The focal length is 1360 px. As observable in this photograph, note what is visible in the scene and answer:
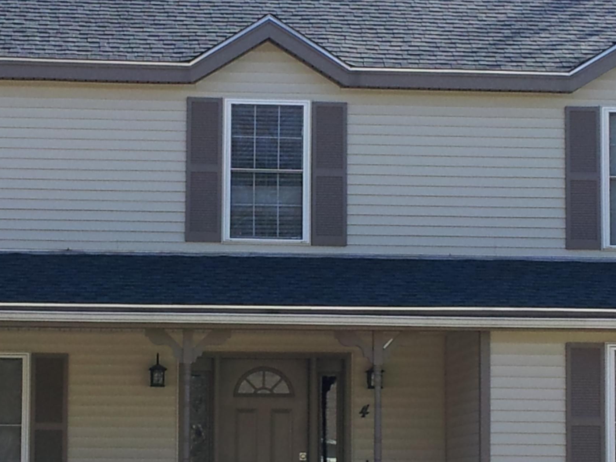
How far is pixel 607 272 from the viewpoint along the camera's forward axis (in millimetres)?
13363

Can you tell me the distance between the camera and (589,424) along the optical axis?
12.3m

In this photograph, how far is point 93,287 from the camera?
12.2 m

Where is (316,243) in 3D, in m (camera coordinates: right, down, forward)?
(0.08, 0.12, 13.63)

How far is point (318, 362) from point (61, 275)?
2.88 metres

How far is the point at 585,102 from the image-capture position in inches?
558

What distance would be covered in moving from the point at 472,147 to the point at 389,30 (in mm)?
1730

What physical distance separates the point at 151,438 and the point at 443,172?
157 inches

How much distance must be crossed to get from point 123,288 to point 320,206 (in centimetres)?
246

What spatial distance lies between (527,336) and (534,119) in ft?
9.06

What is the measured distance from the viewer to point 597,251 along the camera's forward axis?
13.8m

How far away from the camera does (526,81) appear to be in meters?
14.0

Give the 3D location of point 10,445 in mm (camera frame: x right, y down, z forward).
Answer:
(-2877, 2065, 12984)

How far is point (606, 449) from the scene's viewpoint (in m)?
12.3

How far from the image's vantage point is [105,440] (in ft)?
43.0

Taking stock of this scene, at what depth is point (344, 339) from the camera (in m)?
12.0

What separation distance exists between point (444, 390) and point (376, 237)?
1.69 meters

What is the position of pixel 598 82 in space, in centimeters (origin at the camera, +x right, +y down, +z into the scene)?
(298, -152, 1423)
